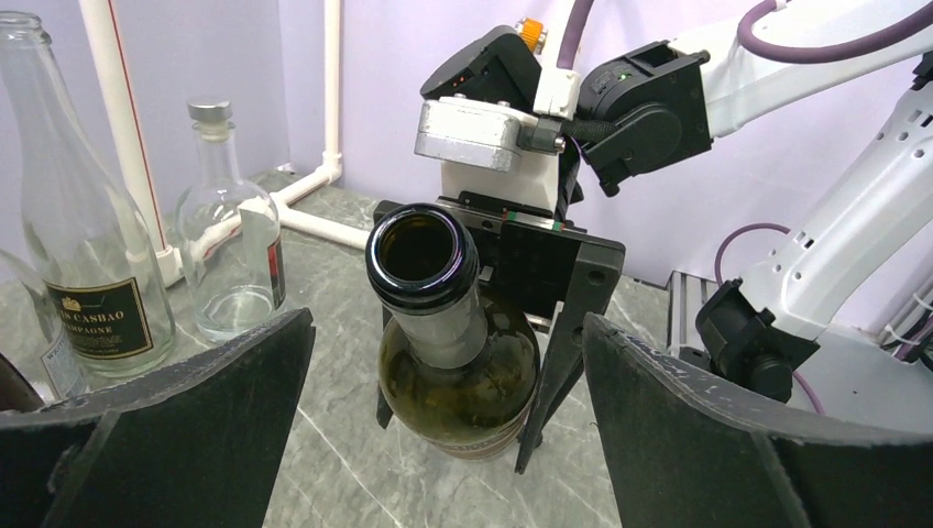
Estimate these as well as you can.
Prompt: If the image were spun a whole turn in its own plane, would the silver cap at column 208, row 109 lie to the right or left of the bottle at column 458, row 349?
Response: left

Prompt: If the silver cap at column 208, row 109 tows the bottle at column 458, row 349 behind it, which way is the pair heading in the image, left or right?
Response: left

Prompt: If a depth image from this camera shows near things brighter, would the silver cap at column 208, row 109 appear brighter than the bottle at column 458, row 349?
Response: no

